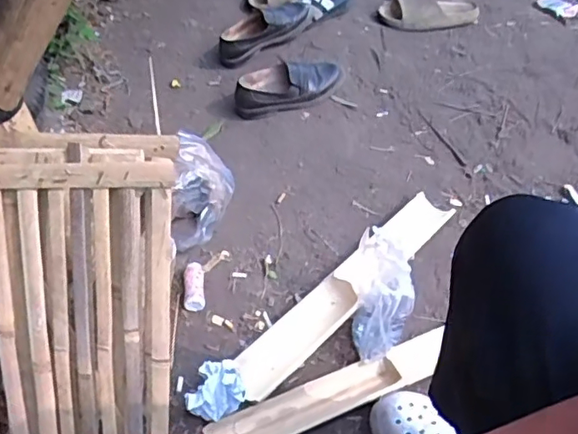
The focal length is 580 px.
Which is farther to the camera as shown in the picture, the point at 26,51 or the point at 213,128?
the point at 213,128

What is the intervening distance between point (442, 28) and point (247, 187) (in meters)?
0.73

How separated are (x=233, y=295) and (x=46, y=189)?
1.436 feet

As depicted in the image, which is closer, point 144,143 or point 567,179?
point 144,143

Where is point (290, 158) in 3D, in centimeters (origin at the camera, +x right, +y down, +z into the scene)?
(0.3, -12.6, 125.6)

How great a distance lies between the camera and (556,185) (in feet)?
3.95

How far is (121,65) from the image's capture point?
1.46m

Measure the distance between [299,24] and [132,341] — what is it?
1.01 m

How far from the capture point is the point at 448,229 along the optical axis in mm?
1105

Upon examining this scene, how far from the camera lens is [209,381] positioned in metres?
0.86

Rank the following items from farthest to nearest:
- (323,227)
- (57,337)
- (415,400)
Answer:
(323,227)
(415,400)
(57,337)

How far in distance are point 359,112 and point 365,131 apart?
0.186ft

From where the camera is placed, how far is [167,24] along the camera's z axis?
155.5 centimetres

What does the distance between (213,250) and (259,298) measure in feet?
0.48

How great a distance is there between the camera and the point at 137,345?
2.400ft

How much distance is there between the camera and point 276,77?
4.346 ft

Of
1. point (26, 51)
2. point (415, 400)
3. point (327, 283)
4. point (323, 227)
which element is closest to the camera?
point (26, 51)

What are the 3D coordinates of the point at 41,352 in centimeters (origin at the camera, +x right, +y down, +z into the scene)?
(-31.7, 17.4, 72.5)

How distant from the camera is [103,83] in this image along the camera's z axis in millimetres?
1419

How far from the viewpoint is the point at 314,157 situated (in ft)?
4.13

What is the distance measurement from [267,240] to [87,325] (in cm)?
45.5

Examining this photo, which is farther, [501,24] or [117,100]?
[501,24]

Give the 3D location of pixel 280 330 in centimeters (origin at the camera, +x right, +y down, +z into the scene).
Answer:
(-1.4, 18.9, 96.6)
